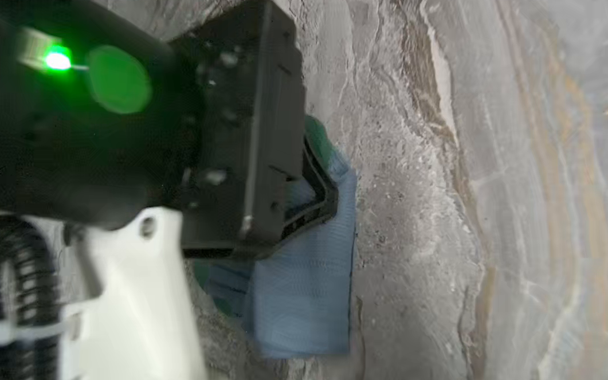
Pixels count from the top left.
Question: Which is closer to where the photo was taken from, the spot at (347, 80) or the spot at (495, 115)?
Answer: the spot at (495, 115)

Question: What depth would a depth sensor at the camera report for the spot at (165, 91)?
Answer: 10.3 cm

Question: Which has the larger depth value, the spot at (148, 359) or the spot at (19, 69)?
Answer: the spot at (148, 359)

